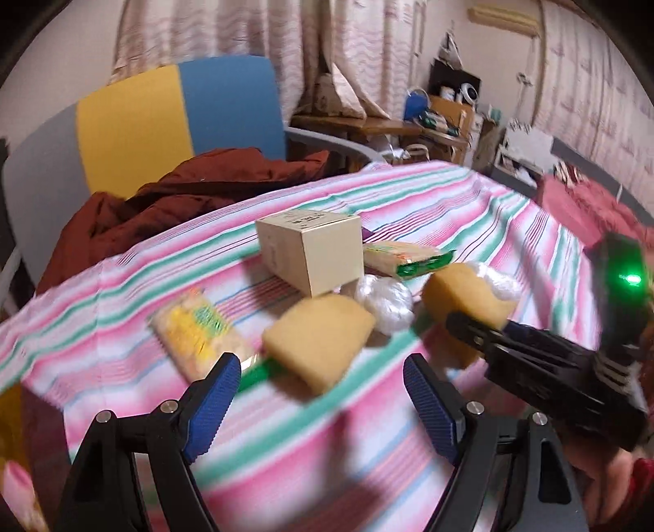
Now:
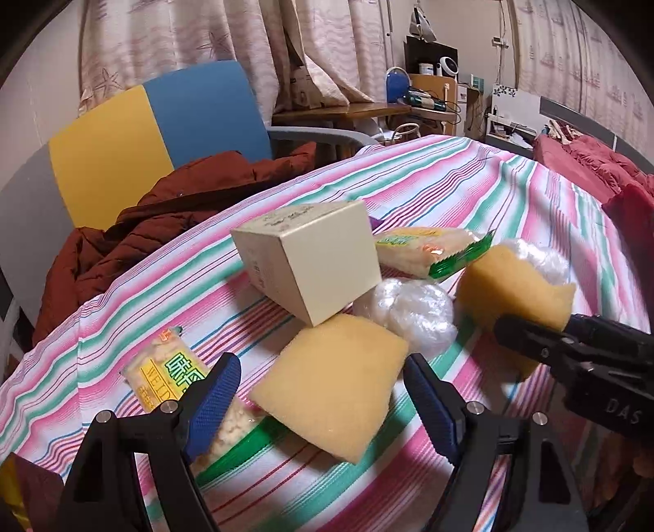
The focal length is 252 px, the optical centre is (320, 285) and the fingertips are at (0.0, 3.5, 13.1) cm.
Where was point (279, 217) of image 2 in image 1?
[297, 218]
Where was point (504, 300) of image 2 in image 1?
[454, 301]
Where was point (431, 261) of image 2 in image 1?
[399, 263]
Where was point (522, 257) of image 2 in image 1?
[480, 275]
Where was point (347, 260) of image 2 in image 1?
[342, 256]
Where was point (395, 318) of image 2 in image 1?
[370, 301]
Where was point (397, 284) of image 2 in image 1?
[375, 279]
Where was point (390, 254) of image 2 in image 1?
[372, 257]
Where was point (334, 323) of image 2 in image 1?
[327, 297]
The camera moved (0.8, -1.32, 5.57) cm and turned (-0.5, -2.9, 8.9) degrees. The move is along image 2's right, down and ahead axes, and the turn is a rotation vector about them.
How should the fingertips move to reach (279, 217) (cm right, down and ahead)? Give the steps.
In image 1: (297, 218)
Lens distortion: small
Without the rotation = (297, 218) rotated by (0.5, 2.9, -8.9) degrees = (300, 219)
Parallax in x = 300 - 279 = 21 px
Pixels from centre = 300 - 320 = -20 px
Depth = (focal length · move right - pixels from centre · move ahead) / parallax = (252 · 0.8 - (-20) · 5.57) / 21 = (201.6 - (-111.4)) / 21 = 313 / 21 = 14.9 cm
Right of the camera ≈ -2.5 cm
Down from the camera ≈ -4.2 cm
Offset = (right, down, depth) - fingertips = (-2.5, -4.2, 14.9) - (0.0, 3.5, 13.1) = (-2.5, -7.7, 1.8) cm
If I closed now, would that point be between the fingertips? no
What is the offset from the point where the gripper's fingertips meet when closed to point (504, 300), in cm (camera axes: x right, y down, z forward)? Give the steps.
In image 1: (454, 301)
Lens distortion: too large to triangulate
Estimated depth ≈ 11.1 cm
Right of the camera ≈ 10.1 cm
Down from the camera ≈ 0.8 cm
Offset = (right, down, depth) - fingertips = (10.1, 0.8, 11.1) - (0.0, 3.5, 13.1) = (10.1, -2.7, -2.0) cm
If I closed now, would that point be between the fingertips? no
